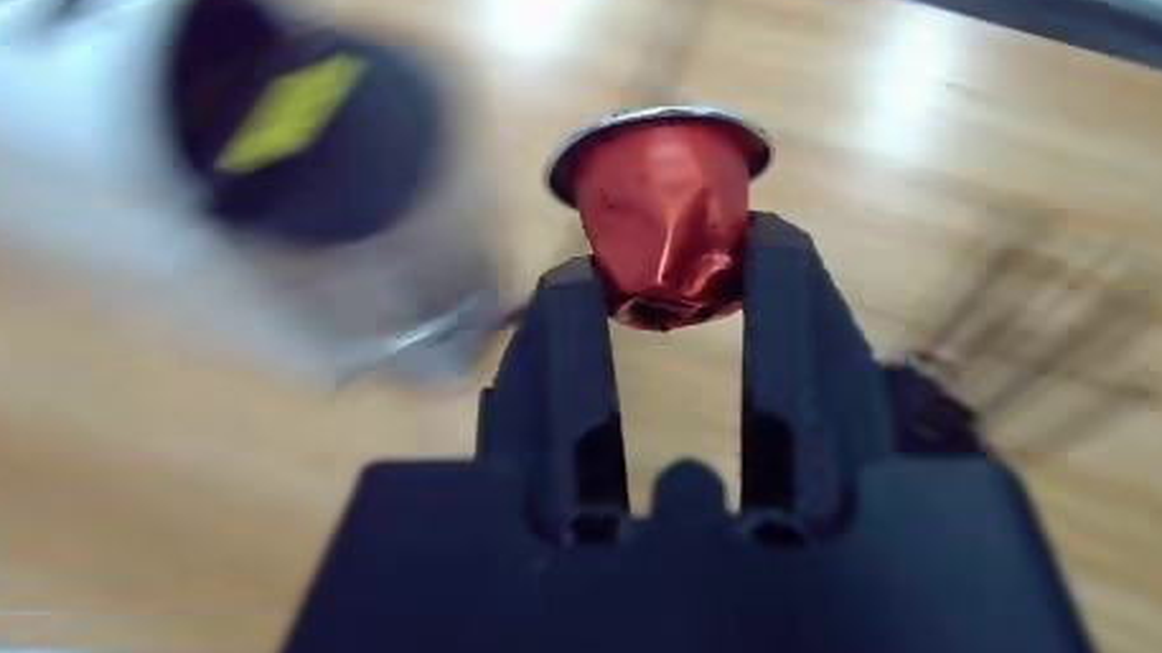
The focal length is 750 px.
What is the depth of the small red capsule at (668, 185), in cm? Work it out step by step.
True size ≈ 3.3 cm
Edges: (634, 113), (728, 310)
Apparent size = √((728 - 634)² + (310 - 113)²) = 218 px
Distance from the camera = focal length × true size / apparent size = 750 × 3.3 / 218 = 11.4 cm
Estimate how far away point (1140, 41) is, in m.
1.69
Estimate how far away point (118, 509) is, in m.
0.36
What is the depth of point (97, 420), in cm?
37.6
